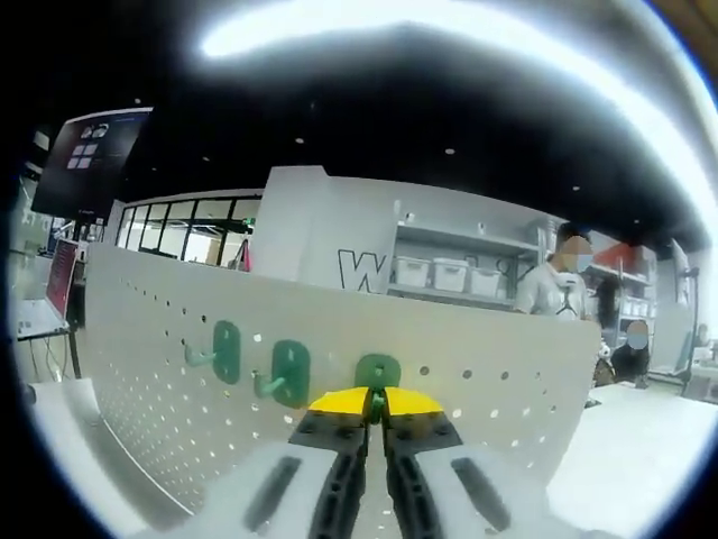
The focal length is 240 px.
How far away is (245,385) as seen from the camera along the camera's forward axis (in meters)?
0.133

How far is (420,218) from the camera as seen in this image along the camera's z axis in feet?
8.678

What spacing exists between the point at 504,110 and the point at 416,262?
1.654 m

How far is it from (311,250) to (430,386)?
2.680 metres

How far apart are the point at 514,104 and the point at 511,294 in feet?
6.636

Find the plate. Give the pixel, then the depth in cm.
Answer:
[482,382], 12.0 cm

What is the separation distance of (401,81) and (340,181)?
1532 mm

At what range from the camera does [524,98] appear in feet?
4.163

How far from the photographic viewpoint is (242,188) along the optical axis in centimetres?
324.1

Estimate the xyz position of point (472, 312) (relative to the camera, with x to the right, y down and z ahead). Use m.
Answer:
(0.057, 0.021, 0.126)

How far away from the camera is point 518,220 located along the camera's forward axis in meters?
2.521

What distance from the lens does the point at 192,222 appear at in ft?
11.467

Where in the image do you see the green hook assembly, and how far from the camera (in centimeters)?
(378,372), 12.6 centimeters

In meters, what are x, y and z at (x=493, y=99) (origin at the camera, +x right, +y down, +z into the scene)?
(1.030, -1.497, 1.407)

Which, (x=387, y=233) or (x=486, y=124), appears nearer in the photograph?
(x=486, y=124)

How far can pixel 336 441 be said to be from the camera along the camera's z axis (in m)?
0.059

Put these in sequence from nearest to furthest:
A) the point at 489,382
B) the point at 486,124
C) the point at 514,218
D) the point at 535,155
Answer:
the point at 489,382
the point at 486,124
the point at 535,155
the point at 514,218

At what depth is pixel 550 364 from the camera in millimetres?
116

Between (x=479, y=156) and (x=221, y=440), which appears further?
(x=479, y=156)
